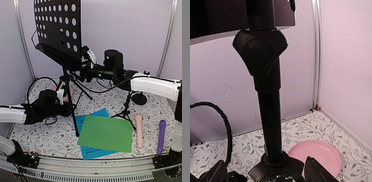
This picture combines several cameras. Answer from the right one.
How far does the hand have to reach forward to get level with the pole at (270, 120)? Around 3.8 centimetres.
